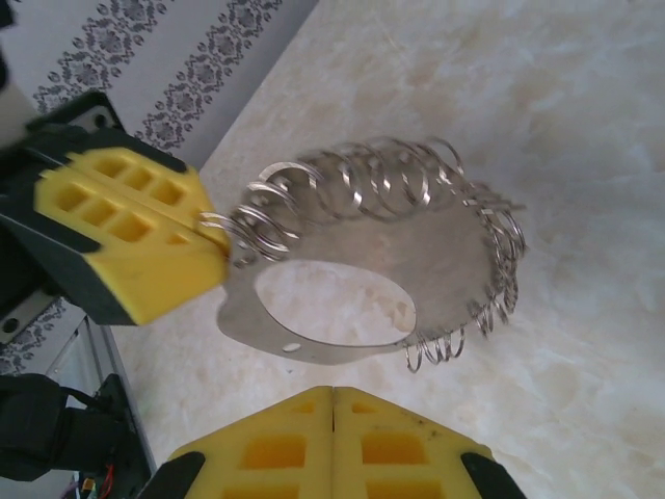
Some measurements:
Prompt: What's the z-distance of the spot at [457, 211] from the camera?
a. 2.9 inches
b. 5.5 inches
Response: b.

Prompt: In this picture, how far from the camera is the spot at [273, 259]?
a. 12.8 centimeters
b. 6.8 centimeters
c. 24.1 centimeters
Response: a.

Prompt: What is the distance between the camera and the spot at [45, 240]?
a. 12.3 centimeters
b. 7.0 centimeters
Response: a.

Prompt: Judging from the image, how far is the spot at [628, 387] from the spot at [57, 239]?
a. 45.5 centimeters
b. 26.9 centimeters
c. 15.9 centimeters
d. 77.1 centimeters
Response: b.

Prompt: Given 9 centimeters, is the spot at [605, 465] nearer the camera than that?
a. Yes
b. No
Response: b.

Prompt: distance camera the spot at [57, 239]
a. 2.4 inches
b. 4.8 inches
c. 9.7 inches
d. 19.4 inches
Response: b.

